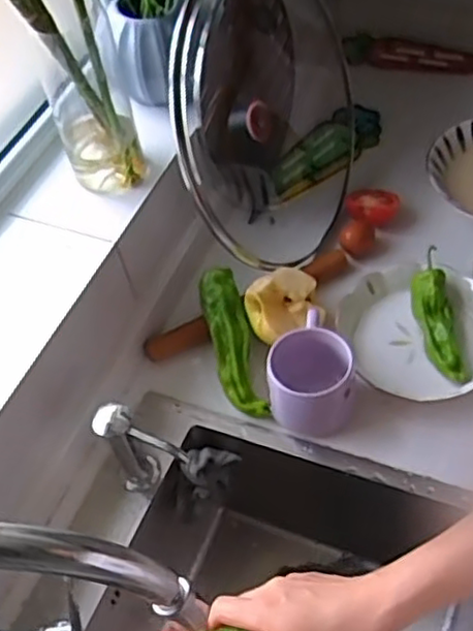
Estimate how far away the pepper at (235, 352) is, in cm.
80.1
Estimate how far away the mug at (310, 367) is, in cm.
75.2
